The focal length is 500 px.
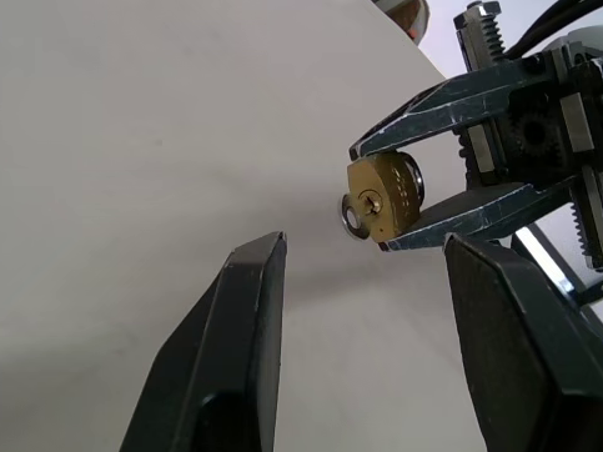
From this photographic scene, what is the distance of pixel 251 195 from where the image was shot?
278mm

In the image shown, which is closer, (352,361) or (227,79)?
(352,361)

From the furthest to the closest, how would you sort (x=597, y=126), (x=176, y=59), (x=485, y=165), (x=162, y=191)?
(x=176, y=59), (x=162, y=191), (x=485, y=165), (x=597, y=126)

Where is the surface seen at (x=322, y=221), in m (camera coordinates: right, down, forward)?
(0.013, -0.003, 0.304)

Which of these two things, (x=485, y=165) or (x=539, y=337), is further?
(x=485, y=165)

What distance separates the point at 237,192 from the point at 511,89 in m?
0.161

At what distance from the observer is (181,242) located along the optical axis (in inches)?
9.00

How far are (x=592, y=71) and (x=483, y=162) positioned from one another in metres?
0.047

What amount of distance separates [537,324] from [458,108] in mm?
90

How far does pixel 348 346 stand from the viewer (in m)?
0.256

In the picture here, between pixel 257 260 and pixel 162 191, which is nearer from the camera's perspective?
pixel 257 260

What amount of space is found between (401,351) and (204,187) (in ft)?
0.466

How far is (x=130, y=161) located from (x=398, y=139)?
149 millimetres

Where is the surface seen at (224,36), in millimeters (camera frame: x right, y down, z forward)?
(-57, -140, 365)

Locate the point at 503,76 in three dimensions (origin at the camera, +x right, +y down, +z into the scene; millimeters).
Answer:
(62, -46, 147)

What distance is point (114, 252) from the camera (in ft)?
0.670

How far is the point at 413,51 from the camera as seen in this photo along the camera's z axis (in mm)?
642

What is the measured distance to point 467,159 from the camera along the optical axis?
0.184m

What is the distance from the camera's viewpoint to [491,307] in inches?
3.01

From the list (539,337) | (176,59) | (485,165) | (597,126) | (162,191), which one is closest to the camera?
(539,337)

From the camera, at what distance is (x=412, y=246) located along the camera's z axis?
13.8 cm

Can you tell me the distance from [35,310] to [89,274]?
0.025m

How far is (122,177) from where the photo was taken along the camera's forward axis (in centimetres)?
23.0
